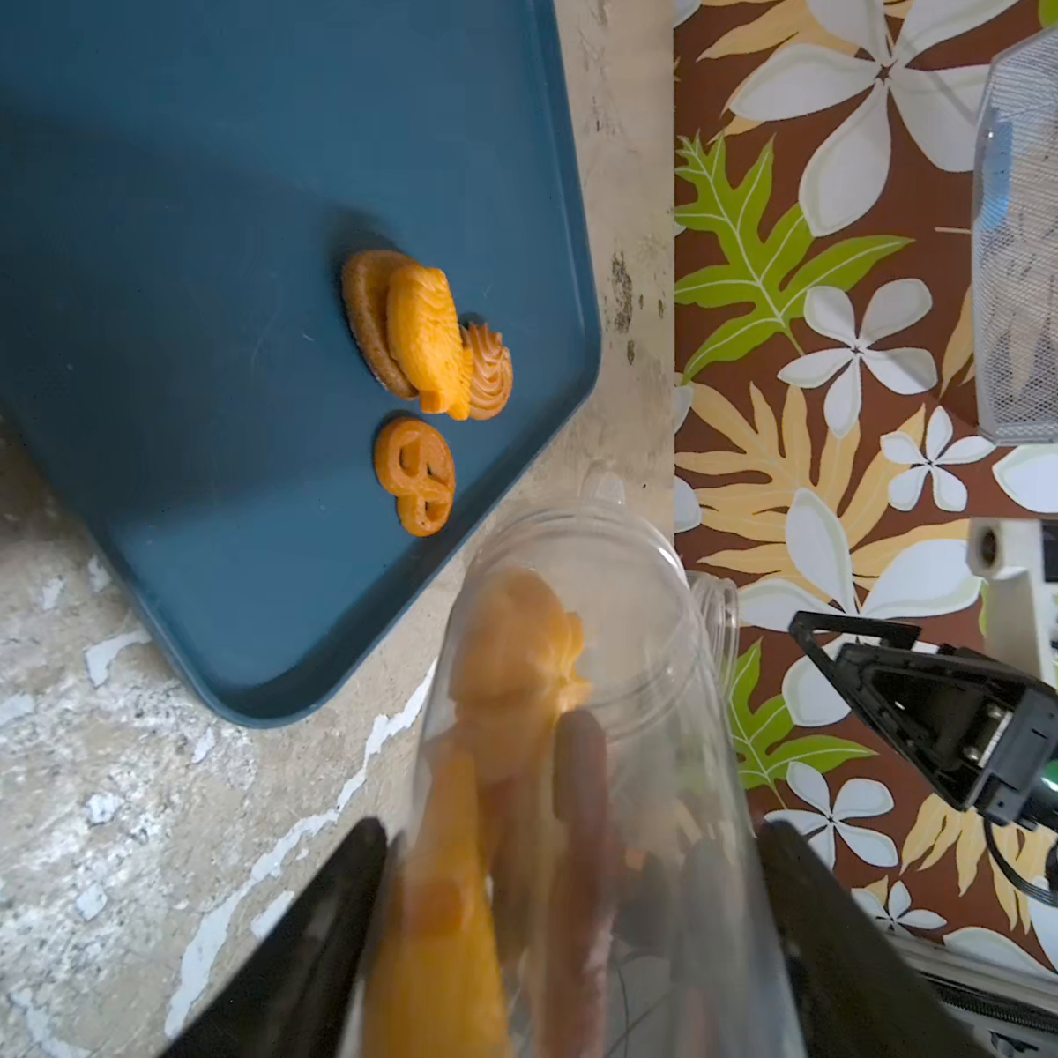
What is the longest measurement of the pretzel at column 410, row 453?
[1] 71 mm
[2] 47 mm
2
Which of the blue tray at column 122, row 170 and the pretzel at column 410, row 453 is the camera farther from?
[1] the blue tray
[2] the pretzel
2
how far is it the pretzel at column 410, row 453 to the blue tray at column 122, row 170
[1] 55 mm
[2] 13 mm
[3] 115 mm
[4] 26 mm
3
